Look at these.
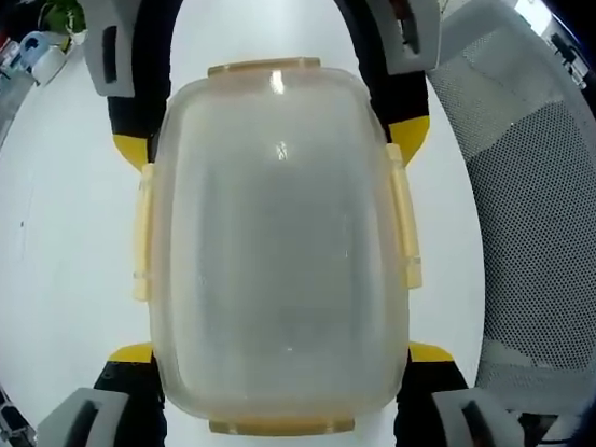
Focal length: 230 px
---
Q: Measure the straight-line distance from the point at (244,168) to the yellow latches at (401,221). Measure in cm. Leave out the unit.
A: 7.4
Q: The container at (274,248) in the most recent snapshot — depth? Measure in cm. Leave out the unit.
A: 9.5
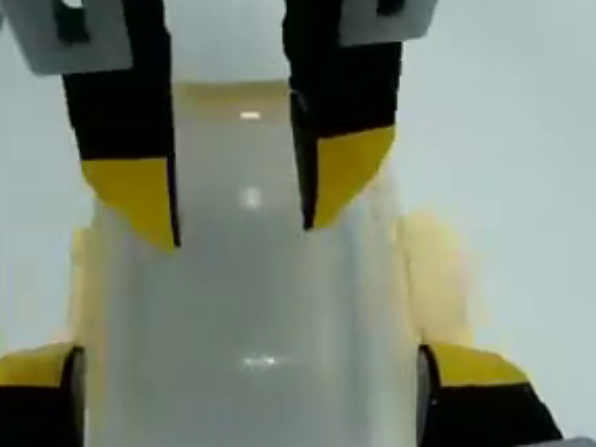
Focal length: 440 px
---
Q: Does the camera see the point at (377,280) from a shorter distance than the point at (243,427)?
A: no
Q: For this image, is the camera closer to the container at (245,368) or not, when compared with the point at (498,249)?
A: yes
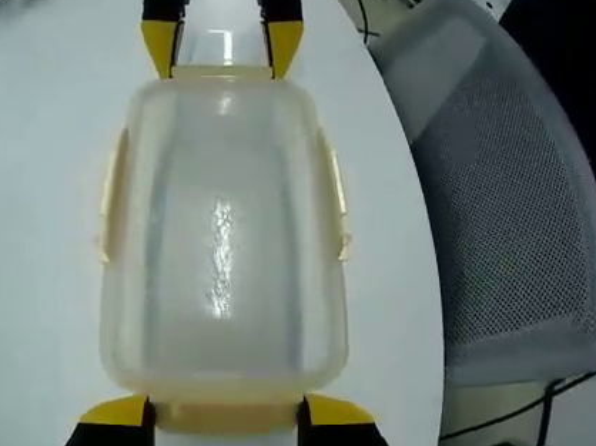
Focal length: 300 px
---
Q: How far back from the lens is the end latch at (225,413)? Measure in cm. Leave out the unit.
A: 9.6
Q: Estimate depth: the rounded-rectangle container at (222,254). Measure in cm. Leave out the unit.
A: 16.4
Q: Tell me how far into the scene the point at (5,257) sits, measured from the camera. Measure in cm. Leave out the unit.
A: 16.4
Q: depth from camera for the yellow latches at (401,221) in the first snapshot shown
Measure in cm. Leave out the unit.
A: 9.4
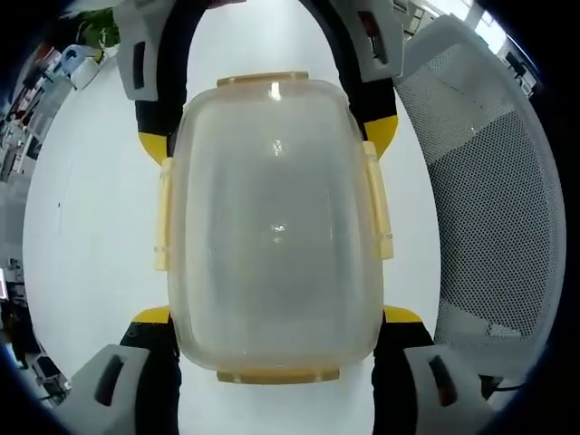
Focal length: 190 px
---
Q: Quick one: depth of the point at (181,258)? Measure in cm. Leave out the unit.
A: 9.1
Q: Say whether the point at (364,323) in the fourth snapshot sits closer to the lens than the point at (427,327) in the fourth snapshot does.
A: yes
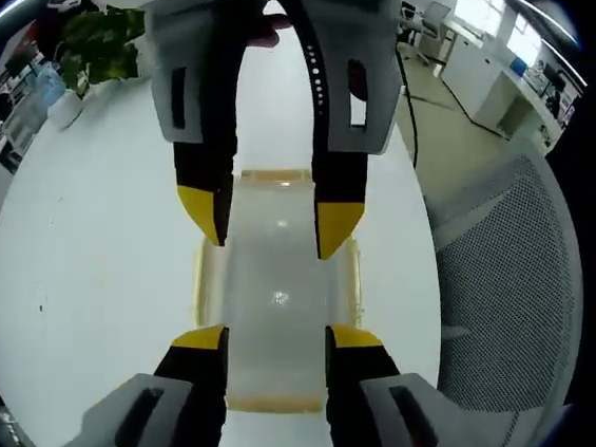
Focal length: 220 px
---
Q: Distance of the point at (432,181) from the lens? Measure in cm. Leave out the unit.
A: 129.2
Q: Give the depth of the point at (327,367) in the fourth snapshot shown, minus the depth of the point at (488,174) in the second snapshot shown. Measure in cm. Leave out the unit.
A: -17.0
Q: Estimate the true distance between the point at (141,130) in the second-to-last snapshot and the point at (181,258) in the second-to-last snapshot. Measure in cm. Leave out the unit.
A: 8.0
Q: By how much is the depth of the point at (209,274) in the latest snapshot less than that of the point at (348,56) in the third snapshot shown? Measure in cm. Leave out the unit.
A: 14.5
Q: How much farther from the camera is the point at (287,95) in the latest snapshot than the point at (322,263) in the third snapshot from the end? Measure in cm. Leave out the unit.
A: 15.6
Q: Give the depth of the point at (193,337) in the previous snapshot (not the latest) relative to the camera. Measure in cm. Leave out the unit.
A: 8.1
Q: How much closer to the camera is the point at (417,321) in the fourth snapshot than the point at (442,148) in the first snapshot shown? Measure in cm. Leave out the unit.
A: 10.4
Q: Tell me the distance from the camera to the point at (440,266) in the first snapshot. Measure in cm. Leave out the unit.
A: 15.4
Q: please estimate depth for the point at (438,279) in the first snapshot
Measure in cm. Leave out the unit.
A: 15.2
